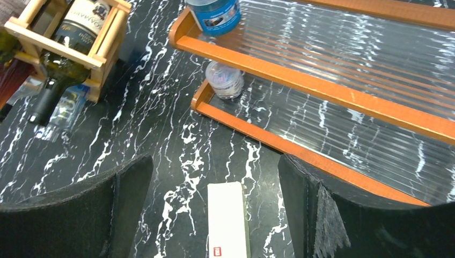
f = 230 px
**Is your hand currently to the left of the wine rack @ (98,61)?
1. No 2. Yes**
1. No

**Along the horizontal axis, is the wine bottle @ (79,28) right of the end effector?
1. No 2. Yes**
1. No

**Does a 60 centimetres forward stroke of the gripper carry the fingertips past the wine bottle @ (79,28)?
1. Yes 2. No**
1. Yes

